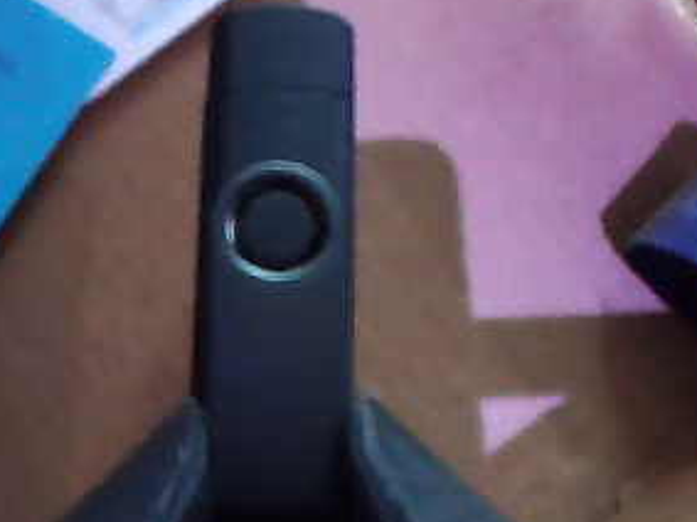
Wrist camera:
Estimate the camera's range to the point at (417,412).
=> It's about 18.6 cm away.
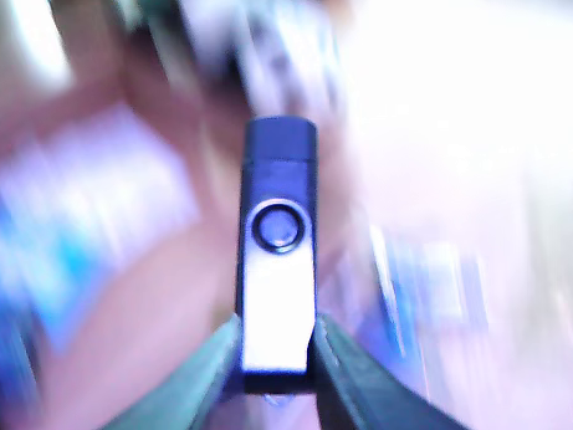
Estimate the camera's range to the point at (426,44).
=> It's about 48.9 cm away.
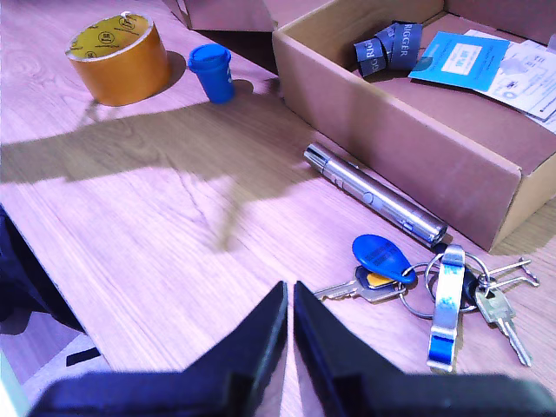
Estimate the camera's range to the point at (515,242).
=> It's about 23.4 cm away.
